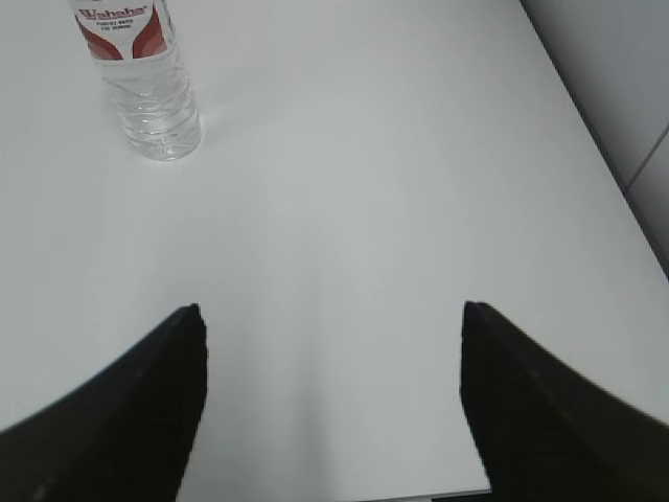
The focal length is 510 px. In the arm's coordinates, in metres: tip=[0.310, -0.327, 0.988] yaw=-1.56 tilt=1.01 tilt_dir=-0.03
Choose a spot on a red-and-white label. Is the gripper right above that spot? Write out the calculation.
Red-and-white label: at (121, 30)
Going straight down, the gripper lands at: (300, 481)
Error right in the image ≈ -0.127 m
Error up in the image ≈ 0.258 m
Image right, in the arm's axes = (cos(yaw), sin(yaw)) = (cos(-1.56), sin(-1.56)) = (0.011, -1.000)
Image up, in the arm's axes = (-sin(yaw), cos(yaw)) = (1.000, 0.011)
Move = error right · image right + error up · image up = -0.127 · (0.011, -1.000) + 0.258 · (1.000, 0.011) = (0.257, 0.130) m
Target = tip + move = (0.310, -0.327) + (0.257, 0.130) = (0.567, -0.197) m
Distance to move = √(0.257² + 0.130²) = 0.288 m
Lined up (within 0.02 m)? 0.288 ≥ 0.02, so no
